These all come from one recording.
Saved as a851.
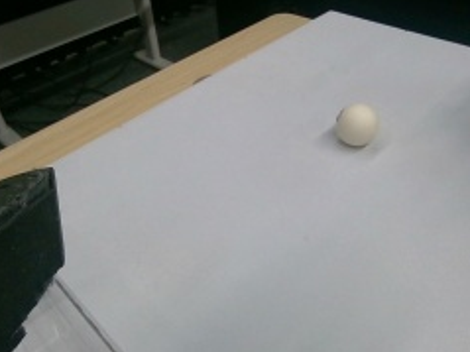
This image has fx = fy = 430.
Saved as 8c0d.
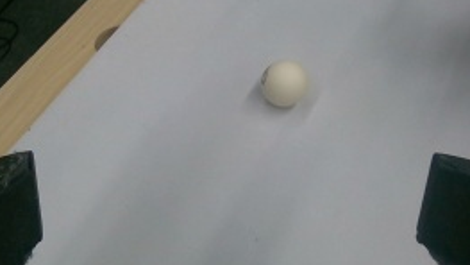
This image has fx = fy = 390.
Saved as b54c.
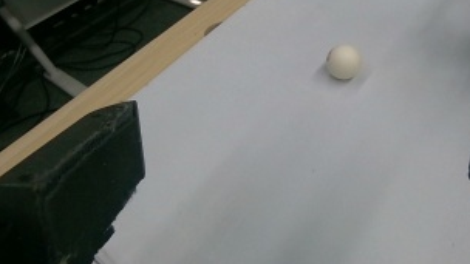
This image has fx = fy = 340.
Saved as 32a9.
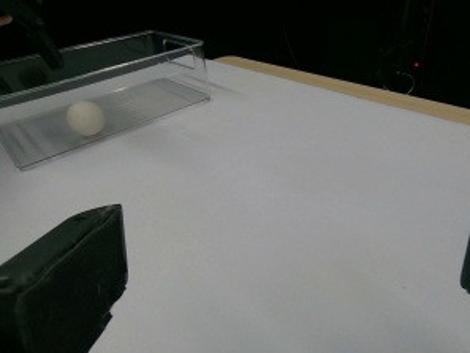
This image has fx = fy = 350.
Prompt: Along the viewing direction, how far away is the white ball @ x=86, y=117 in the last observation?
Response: 39.8 centimeters

